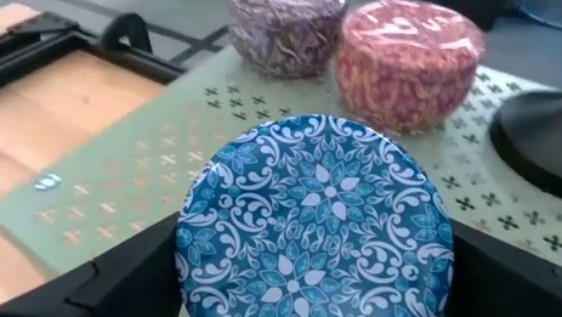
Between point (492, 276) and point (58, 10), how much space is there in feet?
9.377

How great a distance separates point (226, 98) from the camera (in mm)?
197

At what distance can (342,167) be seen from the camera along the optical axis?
9.2 cm

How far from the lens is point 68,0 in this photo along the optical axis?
2.488 meters

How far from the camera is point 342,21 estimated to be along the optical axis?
20.0 centimetres

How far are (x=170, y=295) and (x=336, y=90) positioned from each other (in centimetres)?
14.6

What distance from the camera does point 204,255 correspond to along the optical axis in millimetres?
86

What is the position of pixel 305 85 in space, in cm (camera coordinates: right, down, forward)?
(1.3, -3.8, 20.8)

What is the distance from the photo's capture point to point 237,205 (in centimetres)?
8.9

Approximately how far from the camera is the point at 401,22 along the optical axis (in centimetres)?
18.2

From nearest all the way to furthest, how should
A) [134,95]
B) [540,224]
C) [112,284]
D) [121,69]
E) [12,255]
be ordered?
1. [112,284]
2. [540,224]
3. [12,255]
4. [134,95]
5. [121,69]

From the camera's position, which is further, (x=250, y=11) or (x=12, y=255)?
(x=12, y=255)

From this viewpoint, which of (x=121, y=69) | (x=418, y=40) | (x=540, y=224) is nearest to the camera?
(x=540, y=224)

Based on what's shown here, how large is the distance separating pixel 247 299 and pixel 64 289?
0.035 m

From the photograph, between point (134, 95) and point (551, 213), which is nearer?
point (551, 213)

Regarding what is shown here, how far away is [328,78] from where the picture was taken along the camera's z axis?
21.4 cm

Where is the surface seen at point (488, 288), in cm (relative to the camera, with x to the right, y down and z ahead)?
(4.1, 2.6, 7.8)

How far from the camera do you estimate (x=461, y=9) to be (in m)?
2.398

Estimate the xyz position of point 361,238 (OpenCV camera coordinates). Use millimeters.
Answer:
(17, 17, 85)

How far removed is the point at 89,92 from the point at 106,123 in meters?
0.061

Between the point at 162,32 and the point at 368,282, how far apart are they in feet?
7.818

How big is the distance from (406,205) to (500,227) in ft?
0.278

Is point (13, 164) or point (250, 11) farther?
point (13, 164)
